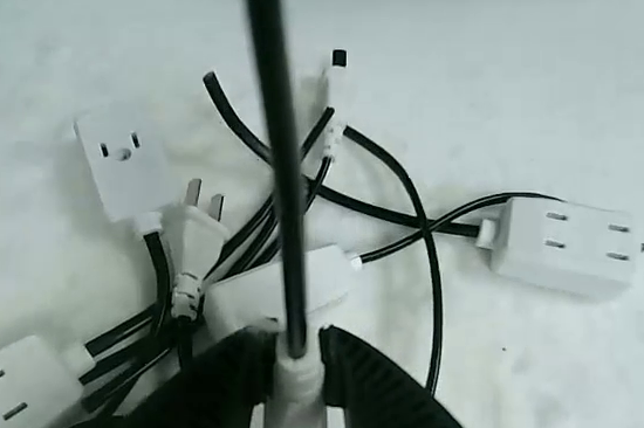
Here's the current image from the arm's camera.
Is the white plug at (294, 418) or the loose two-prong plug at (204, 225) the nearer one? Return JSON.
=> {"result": "white plug"}
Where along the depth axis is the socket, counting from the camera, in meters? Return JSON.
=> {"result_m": 0.201}
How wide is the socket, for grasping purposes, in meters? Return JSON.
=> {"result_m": 0.028}
